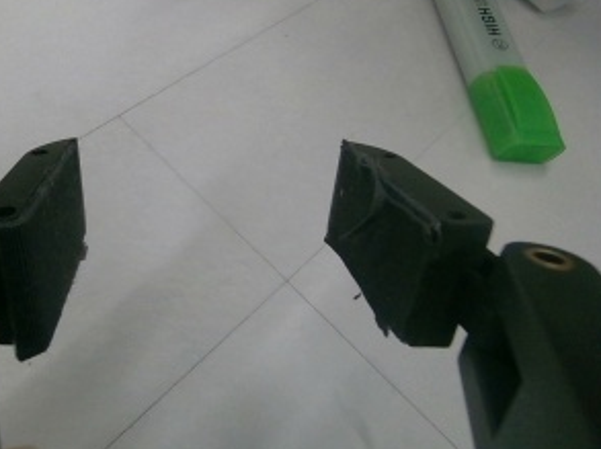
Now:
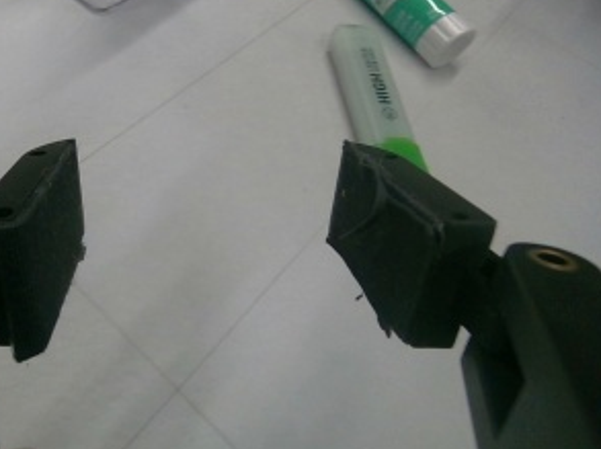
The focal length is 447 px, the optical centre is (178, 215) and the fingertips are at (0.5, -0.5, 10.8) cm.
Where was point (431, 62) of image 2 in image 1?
[542, 6]
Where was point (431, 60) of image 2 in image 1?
[542, 4]
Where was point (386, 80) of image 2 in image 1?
[495, 14]
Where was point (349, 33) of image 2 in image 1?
out of view
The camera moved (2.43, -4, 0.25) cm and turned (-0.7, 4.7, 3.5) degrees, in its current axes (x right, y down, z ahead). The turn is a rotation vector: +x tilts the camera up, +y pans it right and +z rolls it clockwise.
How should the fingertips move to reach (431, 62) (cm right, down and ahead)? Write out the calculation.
Same point in image 1: (542, 6)
Lens distortion: small
Corrected for the turn = (542, 6) rotated by (0.7, -4.7, -3.5) degrees = (474, -8)
Parallax in y = -8 - 62 = -70 px
Pixels from centre = -8 - 215 = -223 px
Depth = (focal length * move down - pixels from centre * move ahead) / parallax = (447 * (-4) - (-223) * 0.25) / (-70) = (-1788 - (-55.75)) / (-70) = -1732.25 / (-70) = 24.7 cm
Right of the camera ~ 14.1 cm
Down from the camera ~ -8.6 cm
Offset = (right, down, depth) - fingertips = (14.1, -8.6, 24.7) - (0.5, -0.5, 10.8) = (13.6, -8.1, 13.9) cm
Would closing now pinch that exact spot? no
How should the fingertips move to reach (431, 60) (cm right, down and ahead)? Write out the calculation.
Same point in image 1: (542, 4)
Lens distortion: small
Corrected for the turn = (542, 4) rotated by (0.7, -4.7, -3.5) degrees = (474, -10)
Parallax in y = -10 - 60 = -70 px
Pixels from centre = -10 - 215 = -225 px
Depth = (focal length * move down - pixels from centre * move ahead) / parallax = (447 * (-4) - (-225) * 0.25) / (-70) = (-1788 - (-56.25)) / (-70) = -1731.75 / (-70) = 24.7 cm
Right of the camera ~ 14.1 cm
Down from the camera ~ -8.7 cm
Offset = (right, down, depth) - fingertips = (14.1, -8.7, 24.7) - (0.5, -0.5, 10.8) = (13.6, -8.2, 13.9) cm
Would closing now pinch that exact spot? no
